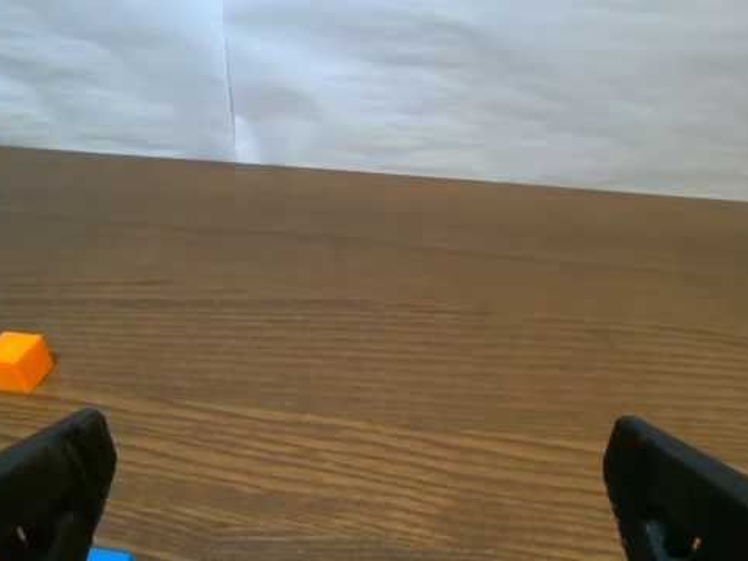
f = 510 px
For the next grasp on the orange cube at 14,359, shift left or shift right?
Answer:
Pretty sure it's left.
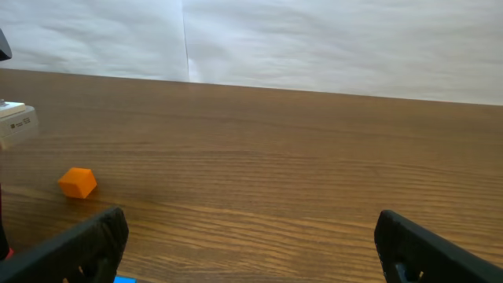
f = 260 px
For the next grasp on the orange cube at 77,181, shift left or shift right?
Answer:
Pretty sure it's left.
